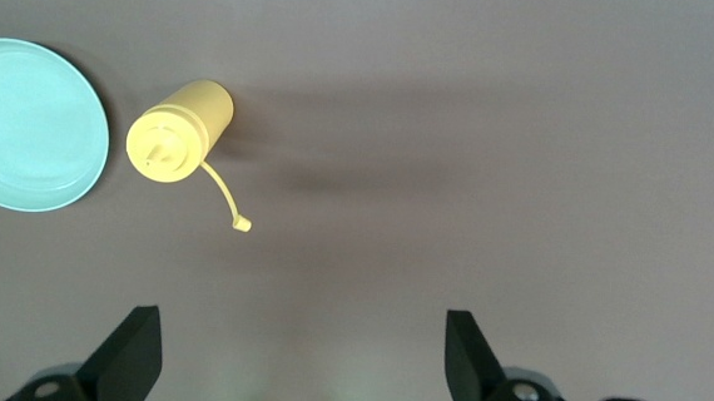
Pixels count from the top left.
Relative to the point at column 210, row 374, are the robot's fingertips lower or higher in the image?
higher

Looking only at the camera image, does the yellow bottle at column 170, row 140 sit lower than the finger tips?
no

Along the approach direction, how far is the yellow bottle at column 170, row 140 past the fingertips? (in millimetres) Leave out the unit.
230

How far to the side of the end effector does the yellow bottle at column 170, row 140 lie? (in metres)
0.122 to the left

